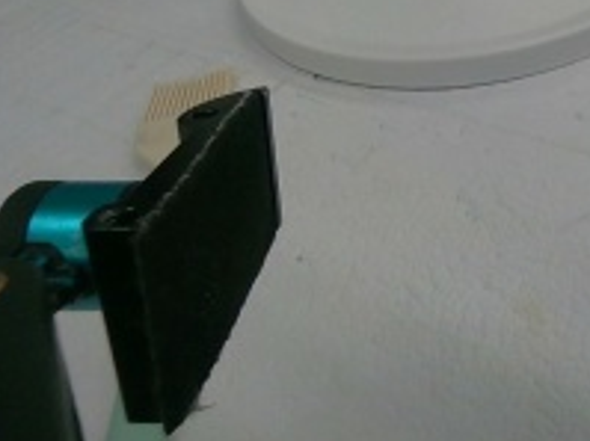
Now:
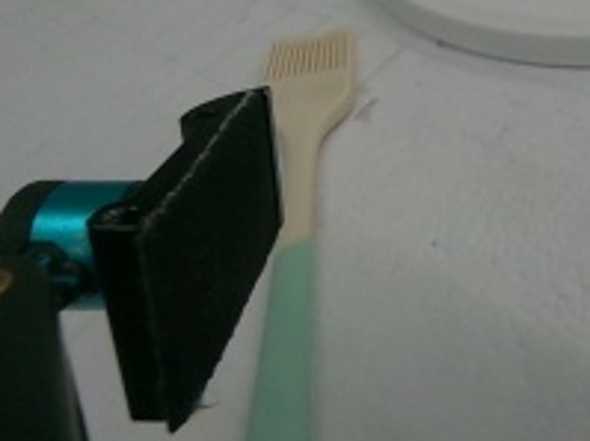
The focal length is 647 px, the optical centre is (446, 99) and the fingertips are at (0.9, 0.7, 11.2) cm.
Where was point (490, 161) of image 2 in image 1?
[355, 179]
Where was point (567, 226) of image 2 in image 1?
[422, 231]
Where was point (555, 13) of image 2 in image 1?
[419, 40]
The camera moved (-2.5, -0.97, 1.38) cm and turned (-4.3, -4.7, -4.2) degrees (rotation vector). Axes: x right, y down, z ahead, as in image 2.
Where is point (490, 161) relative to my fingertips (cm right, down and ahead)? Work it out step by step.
Match in image 1: (355, 179)
Lens distortion: small
Corrected for the turn = (355, 179) rotated by (4.3, 4.7, 4.2) degrees = (405, 125)
Parallax in x = 405 - 490 = -85 px
Pixels from centre = 405 - 446 = -41 px
Depth = (focal length * move right - pixels from centre * move ahead) / parallax = (647 * (-2.5) - (-41) * 1.38) / (-85) = (-1617.5 - (-56.58)) / (-85) = -1560.92 / (-85) = 18.4 cm
Right of the camera = (x - centre x) * depth / focal length = (490 - 446) * 18.4 / 647 = 1.3 cm
Down from the camera = (y - centre y) * depth / focal length = (161 - 99) * 18.4 / 647 = 1.8 cm
Offset = (right, down, depth) - fingertips = (1.3, 1.8, 18.4) - (0.9, 0.7, 11.2) = (0.4, 1.1, 7.2) cm
Is that point where the fingertips would close? no
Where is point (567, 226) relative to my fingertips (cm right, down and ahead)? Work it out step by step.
Match in image 1: (422, 231)
Lens distortion: small
Corrected for the turn = (422, 231) rotated by (4.3, 4.7, 4.2) degrees = (467, 181)
Parallax in x = 467 - 567 = -100 px
Pixels from centre = 467 - 446 = 21 px
Depth = (focal length * move right - pixels from centre * move ahead) / parallax = (647 * (-2.5) - 21 * 1.38) / (-100) = (-1617.5 - 28.98) / (-100) = -1646.48 / (-100) = 16.5 cm
Right of the camera = (x - centre x) * depth / focal length = (567 - 446) * 16.5 / 647 = 3.1 cm
Down from the camera = (y - centre y) * depth / focal length = (226 - 99) * 16.5 / 647 = 3.2 cm
Offset = (right, down, depth) - fingertips = (3.1, 3.2, 16.5) - (0.9, 0.7, 11.2) = (2.2, 2.5, 5.3) cm
Is that point where the fingertips would close? no
